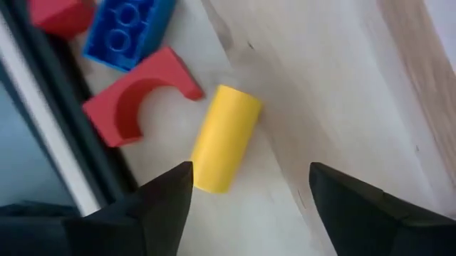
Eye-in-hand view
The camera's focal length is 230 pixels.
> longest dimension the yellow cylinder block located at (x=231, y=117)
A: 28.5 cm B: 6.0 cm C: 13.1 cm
B: 6.0 cm
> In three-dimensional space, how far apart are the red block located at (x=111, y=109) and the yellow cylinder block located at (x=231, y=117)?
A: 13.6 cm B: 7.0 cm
B: 7.0 cm
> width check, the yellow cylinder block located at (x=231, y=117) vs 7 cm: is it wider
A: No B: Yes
A: No
